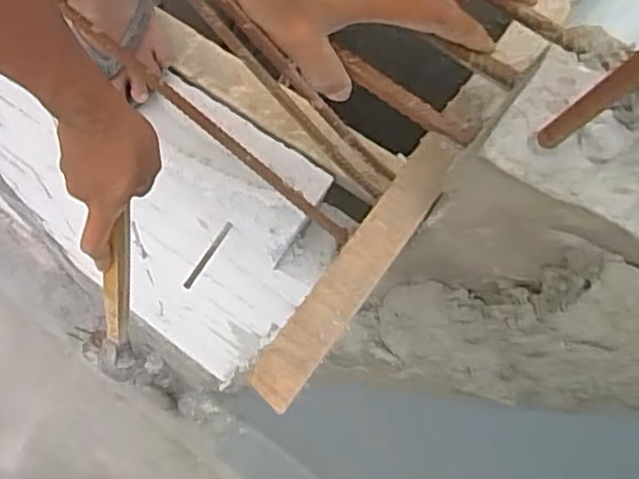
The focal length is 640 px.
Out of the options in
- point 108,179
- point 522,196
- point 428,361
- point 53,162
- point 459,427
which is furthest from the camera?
point 459,427

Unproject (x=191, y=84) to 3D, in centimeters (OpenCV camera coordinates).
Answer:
(-14.7, -17.6, 70.1)

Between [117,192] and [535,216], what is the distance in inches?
11.69

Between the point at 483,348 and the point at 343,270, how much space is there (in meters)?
0.14

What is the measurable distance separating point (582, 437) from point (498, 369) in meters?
1.72

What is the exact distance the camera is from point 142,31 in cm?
65.8

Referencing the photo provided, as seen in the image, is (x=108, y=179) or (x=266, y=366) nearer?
(x=266, y=366)

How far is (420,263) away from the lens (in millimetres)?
504

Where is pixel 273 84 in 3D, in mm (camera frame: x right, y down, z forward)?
(-48, -153, 624)

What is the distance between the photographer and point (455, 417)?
7.732ft

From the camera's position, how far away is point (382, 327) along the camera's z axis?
2.005ft

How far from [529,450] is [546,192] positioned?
6.491ft

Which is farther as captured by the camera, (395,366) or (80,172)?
(395,366)

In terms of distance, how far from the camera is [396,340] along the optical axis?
1.940ft

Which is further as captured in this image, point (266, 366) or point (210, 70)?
point (210, 70)

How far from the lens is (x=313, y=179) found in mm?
698

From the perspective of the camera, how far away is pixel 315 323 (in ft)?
1.35

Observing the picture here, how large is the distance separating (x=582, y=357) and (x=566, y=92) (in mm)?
144

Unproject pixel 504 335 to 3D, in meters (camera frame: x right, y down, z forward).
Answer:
(0.109, 0.057, 0.440)

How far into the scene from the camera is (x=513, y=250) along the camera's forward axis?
1.331ft

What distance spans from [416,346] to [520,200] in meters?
0.23

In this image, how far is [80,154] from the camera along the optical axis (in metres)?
0.47

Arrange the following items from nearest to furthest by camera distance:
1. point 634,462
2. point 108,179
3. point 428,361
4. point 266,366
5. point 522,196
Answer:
point 522,196 → point 266,366 → point 108,179 → point 428,361 → point 634,462
